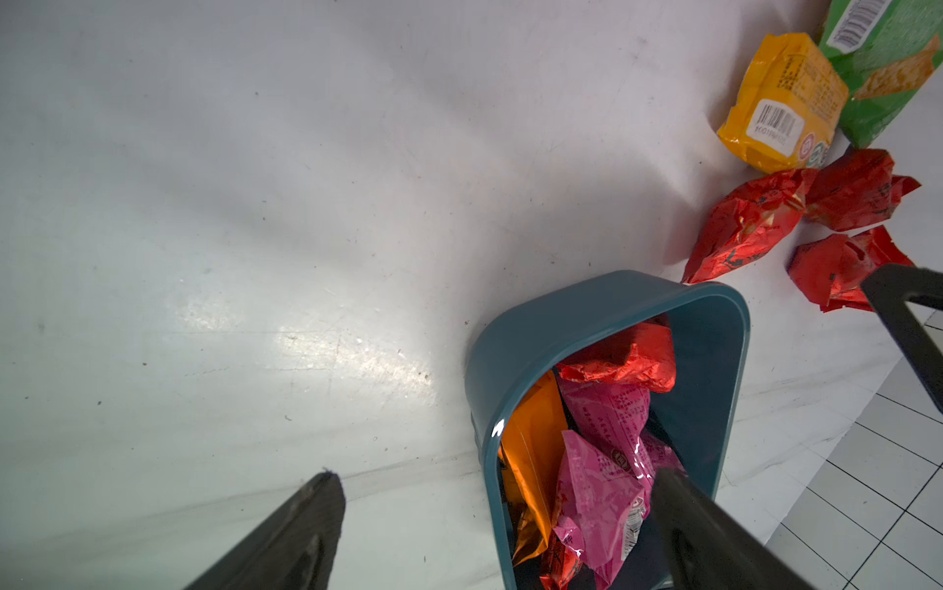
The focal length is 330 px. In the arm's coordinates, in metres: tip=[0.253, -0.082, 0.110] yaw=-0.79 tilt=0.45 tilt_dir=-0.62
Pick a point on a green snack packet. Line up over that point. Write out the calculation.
Green snack packet: at (866, 56)
Where the gripper would land: (403, 333)
Offset right in the image ≈ 0.272 m
Offset up in the image ≈ 0.129 m
Image right, in the arm's axes = (cos(yaw), sin(yaw)) = (cos(-0.79), sin(-0.79)) = (0.704, -0.710)
Image up, in the arm's axes = (-sin(yaw), cos(yaw)) = (0.710, 0.704)
Move = offset right · image right + offset up · image up = 0.272 · (0.704, -0.710) + 0.129 · (0.710, 0.704) = (0.283, -0.102) m
Goal = tip + move = (0.253, -0.082) + (0.283, -0.102) = (0.536, -0.184) m
Distance to move = √(0.283² + (-0.102)²) = 0.301 m
Lined up to begin with (within 0.02 m)? 0.301 ≥ 0.02, so no
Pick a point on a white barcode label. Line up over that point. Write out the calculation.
White barcode label: at (777, 126)
Where the gripper would land: (403, 333)
Offset right in the image ≈ 0.212 m
Offset up in the image ≈ 0.093 m
Image right, in the arm's axes = (cos(yaw), sin(yaw)) = (cos(-0.79), sin(-0.79)) = (0.704, -0.710)
Image up, in the arm's axes = (-sin(yaw), cos(yaw)) = (0.710, 0.704)
Move = offset right · image right + offset up · image up = 0.212 · (0.704, -0.710) + 0.093 · (0.710, 0.704) = (0.215, -0.085) m
Goal = tip + move = (0.253, -0.082) + (0.215, -0.085) = (0.468, -0.167) m
Distance to move = √(0.215² + (-0.085)²) = 0.231 m
Lined up to begin with (within 0.02 m)? 0.231 ≥ 0.02, so no
